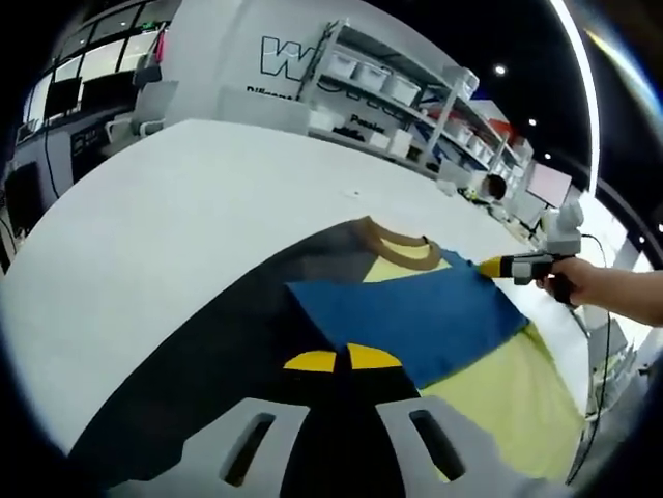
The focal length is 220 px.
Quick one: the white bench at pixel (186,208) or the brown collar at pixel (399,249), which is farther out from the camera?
brown collar
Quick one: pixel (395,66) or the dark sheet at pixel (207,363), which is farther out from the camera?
pixel (395,66)
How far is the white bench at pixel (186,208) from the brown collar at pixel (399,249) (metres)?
0.249
